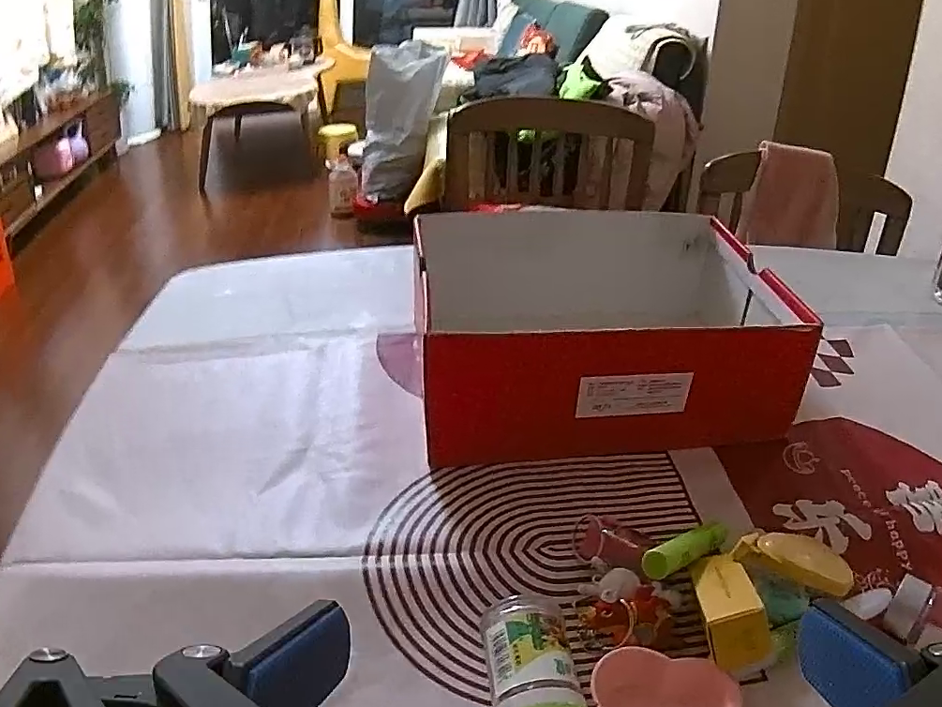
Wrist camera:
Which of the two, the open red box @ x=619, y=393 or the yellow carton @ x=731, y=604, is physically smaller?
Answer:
The yellow carton.
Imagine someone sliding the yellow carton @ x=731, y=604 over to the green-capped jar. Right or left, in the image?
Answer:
Left.
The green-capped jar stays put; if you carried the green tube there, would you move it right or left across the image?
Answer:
Left.
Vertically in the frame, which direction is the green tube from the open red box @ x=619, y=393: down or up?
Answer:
Down.
